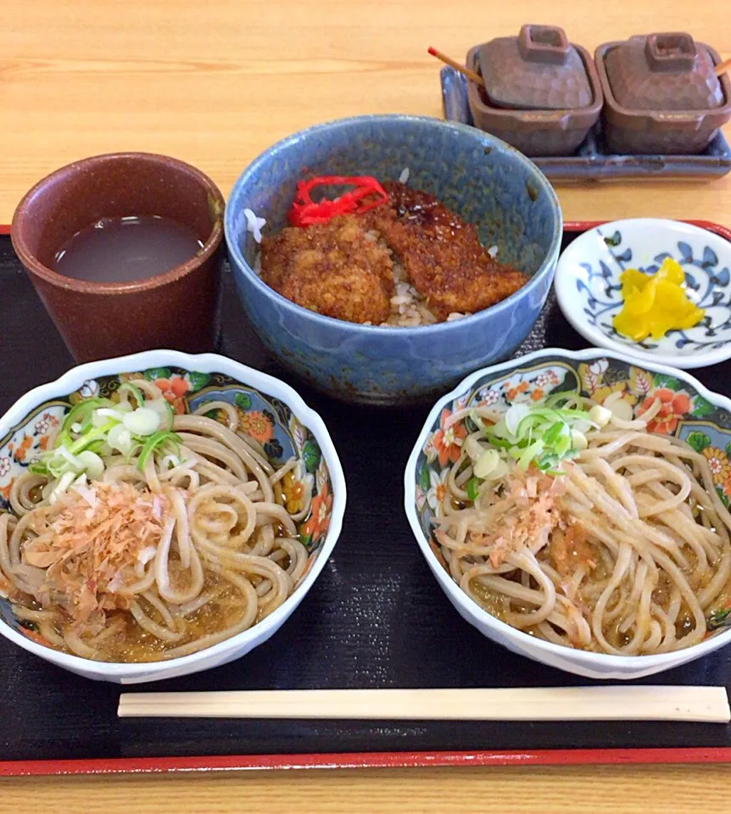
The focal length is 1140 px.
Between the brown ceramic cup at (131, 302) and the container lid at (534, 70), what's closest to the camera? Format: JSON
=> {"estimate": "brown ceramic cup"}
Along the viewing direction, how far away is the lidded condiment container at (535, 90) in cm? Round it. Format: JSON
=> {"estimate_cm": 58}
Is the point at (42, 603) farther from the camera than the fried pork cutlet at (442, 253)? Format: JSON
=> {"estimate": false}
Seen from the camera, which is farther off, the point at (596, 80) or the point at (542, 6)? Format: JSON
=> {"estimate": "point at (542, 6)"}
How far off is the yellow pickled radish at (655, 303) from whoever took this picture in cm? Round it. Format: JSON
=> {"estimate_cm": 53}
Report the depth value at the point at (89, 196). Use cm. Round it. Format: JSON
=> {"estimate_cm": 49}
